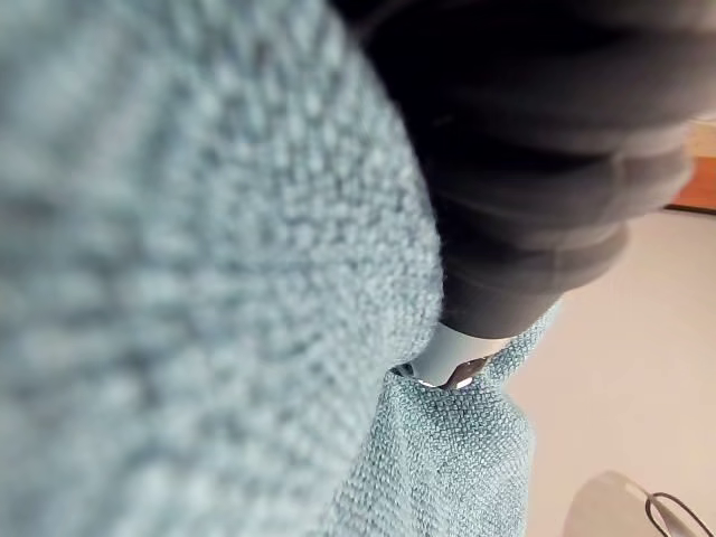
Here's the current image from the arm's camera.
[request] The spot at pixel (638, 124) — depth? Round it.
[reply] 6 centimeters
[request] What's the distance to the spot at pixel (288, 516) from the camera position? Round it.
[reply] 6 centimeters
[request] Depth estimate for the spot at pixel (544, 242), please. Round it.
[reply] 8 centimeters
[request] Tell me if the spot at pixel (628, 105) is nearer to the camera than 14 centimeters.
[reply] yep
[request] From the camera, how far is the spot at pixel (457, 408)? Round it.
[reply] 11 centimeters
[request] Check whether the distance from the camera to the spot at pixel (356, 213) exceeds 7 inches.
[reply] nope
